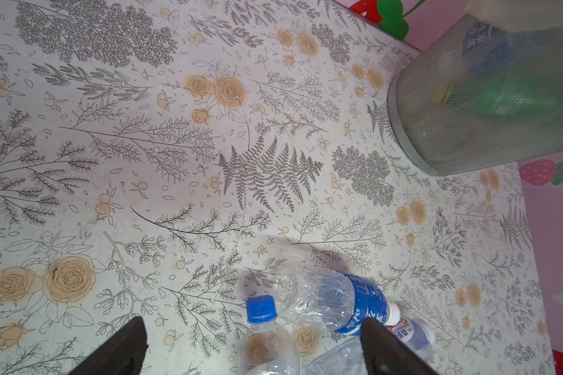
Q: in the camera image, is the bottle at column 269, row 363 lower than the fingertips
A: Yes.
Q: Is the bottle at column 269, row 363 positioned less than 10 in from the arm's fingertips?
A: Yes.
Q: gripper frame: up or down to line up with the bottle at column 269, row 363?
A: For pointing at the bottle at column 269, row 363, the required vertical shift in the gripper's frame is down.
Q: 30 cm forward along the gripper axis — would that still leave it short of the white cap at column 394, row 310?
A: No.
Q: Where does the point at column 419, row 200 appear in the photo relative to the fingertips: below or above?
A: The point at column 419, row 200 appears above the fingertips in the photo.
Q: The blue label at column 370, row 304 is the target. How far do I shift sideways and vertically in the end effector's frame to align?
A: Move the gripper 12.1 cm to the right and 11.1 cm down.
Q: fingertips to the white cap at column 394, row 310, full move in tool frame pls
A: Measured from the fingertips in the tool frame, the white cap at column 394, row 310 lies 16.7 cm to the right, 14.4 cm down and 12.0 cm forward.
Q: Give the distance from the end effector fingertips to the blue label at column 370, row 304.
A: About 19.3 cm straight-line.
